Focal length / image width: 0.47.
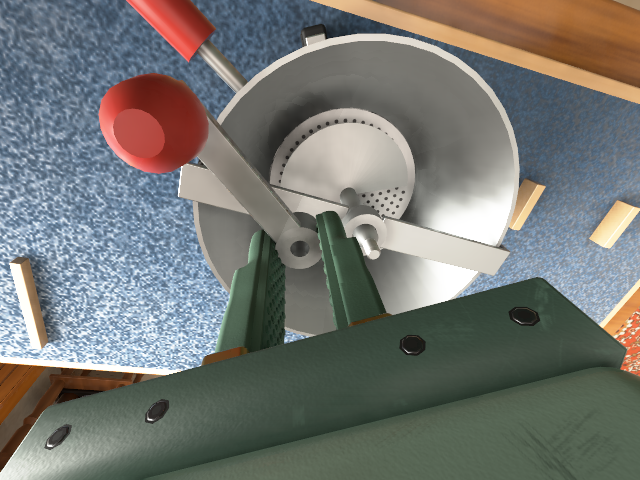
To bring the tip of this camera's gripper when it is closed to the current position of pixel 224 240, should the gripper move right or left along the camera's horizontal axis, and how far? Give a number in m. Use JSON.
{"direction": "left", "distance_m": 0.057}

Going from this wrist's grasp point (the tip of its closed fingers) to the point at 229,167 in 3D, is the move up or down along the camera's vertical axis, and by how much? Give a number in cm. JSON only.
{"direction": "up", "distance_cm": 2.7}

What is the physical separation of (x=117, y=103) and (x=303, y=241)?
9.5cm

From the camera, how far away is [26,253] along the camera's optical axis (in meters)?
0.31

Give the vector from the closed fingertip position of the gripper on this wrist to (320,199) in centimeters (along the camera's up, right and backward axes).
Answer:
(2.4, 1.0, -3.8)

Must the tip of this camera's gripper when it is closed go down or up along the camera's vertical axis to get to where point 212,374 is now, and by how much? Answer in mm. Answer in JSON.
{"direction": "down", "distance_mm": 29}

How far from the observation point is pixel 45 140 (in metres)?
0.26

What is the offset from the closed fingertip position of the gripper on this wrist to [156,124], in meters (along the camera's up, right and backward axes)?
(0.028, -0.031, 0.075)

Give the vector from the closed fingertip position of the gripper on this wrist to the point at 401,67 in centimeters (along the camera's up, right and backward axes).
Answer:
(9.6, 5.6, -2.4)

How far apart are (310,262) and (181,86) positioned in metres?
0.09

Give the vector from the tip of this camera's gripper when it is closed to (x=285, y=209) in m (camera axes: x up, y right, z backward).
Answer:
(0.012, -0.005, 0.021)

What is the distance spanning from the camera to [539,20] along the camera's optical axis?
26.1 centimetres

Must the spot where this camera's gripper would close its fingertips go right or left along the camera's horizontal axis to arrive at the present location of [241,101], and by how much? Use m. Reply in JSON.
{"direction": "left", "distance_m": 0.032}

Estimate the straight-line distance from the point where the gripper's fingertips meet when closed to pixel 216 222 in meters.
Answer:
0.08

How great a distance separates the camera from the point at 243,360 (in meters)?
0.07

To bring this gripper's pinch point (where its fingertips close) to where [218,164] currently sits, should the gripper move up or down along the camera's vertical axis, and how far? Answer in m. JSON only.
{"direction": "up", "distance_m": 0.028}

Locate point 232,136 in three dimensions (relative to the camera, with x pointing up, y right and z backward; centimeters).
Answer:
(6.1, -5.1, -18.4)

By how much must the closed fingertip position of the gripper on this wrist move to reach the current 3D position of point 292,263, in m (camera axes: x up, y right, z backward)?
(-0.012, -0.003, 0.008)

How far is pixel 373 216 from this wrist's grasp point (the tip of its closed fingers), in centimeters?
5.6
